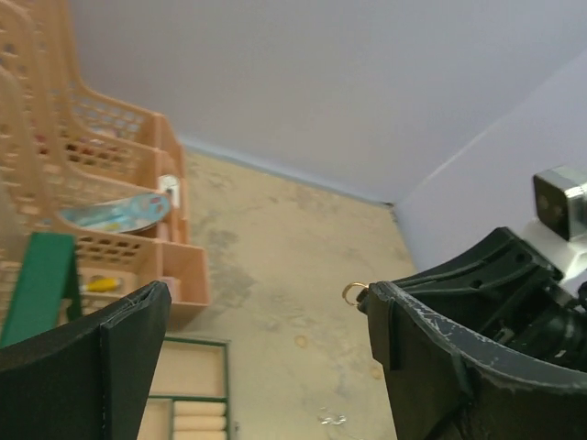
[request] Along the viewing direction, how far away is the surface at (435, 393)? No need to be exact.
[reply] Depth: 9cm.
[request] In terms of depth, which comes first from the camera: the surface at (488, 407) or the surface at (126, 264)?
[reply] I'd say the surface at (488, 407).
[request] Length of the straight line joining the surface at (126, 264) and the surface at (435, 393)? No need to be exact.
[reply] Approximately 50cm.
